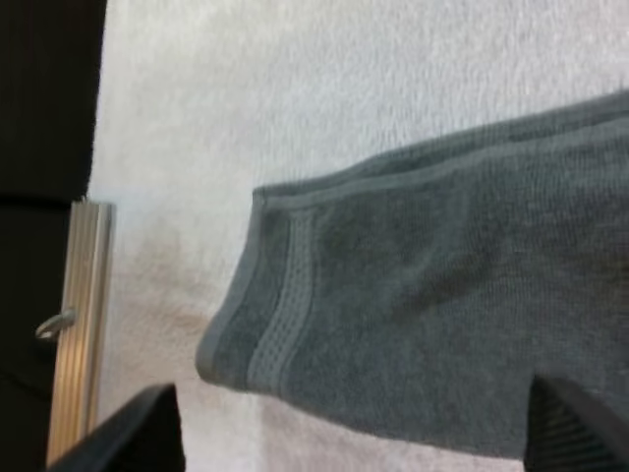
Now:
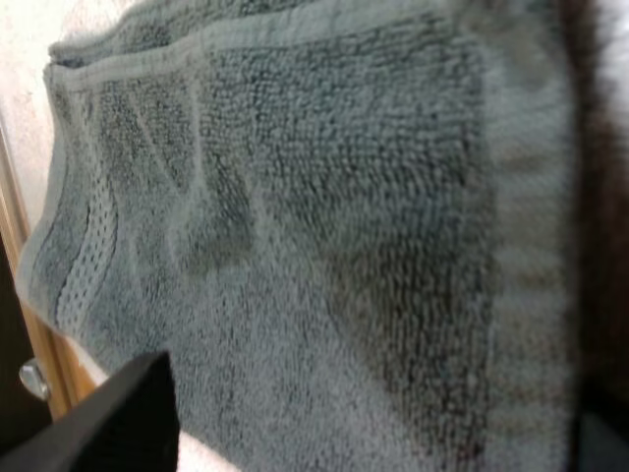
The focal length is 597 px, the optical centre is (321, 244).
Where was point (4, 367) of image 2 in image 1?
out of view
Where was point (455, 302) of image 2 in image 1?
out of view
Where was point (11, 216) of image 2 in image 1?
[92, 327]
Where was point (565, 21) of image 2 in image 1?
out of view
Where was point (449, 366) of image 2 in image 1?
out of view
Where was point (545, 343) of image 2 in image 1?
out of view
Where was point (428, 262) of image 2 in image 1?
out of view
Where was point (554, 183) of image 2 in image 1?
out of view
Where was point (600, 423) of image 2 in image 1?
out of view
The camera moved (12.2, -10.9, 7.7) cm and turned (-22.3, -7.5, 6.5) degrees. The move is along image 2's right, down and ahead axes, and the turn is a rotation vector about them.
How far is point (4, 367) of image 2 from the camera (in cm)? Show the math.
In image 1: out of view, so can't triangulate
Depth by eye ≈ 64.3 cm
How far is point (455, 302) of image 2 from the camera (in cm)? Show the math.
In image 1: out of view, so can't triangulate
Depth by eye ≈ 11.7 cm
